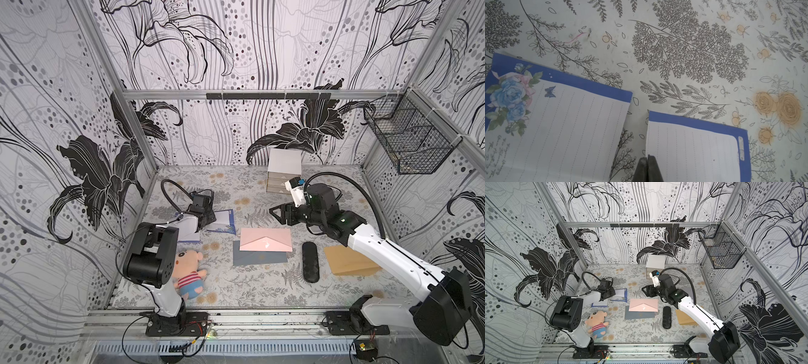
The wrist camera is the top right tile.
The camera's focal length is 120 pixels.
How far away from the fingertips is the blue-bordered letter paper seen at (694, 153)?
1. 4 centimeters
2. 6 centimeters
2
